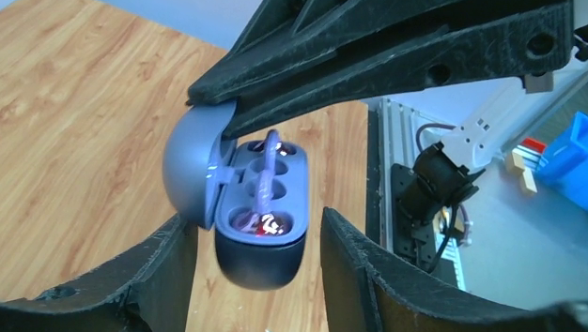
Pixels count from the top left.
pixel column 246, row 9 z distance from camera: 81 centimeters
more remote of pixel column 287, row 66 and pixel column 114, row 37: pixel column 114, row 37
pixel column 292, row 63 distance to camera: 13 centimeters
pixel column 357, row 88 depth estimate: 14 centimeters
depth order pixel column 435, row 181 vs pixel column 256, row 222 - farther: pixel column 435, row 181
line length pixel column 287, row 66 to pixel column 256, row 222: 5 centimeters
